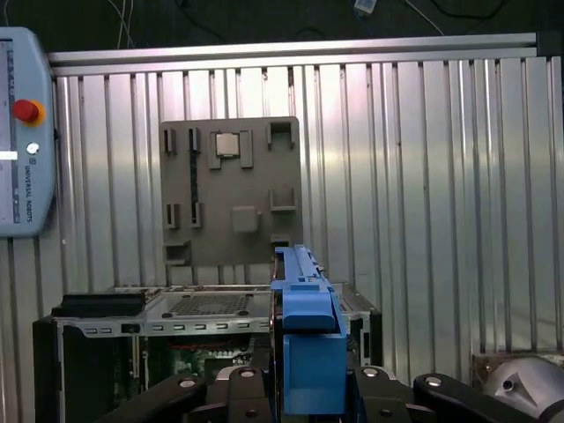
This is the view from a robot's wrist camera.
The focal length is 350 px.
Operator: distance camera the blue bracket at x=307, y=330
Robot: 12.0 centimetres.
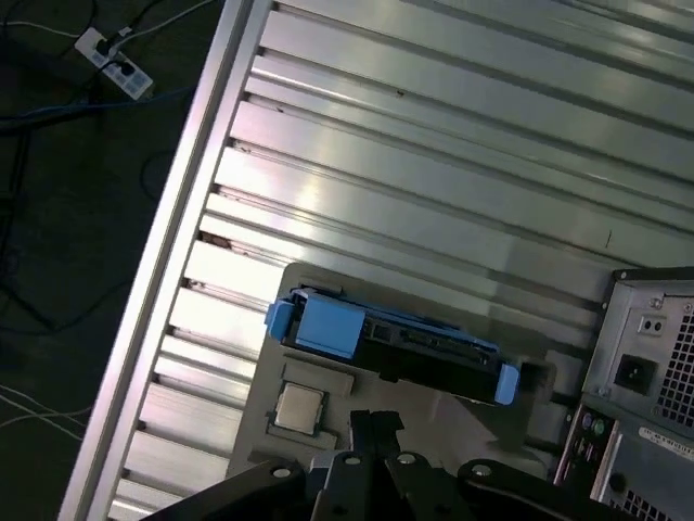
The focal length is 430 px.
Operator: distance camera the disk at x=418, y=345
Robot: 19.2 centimetres.
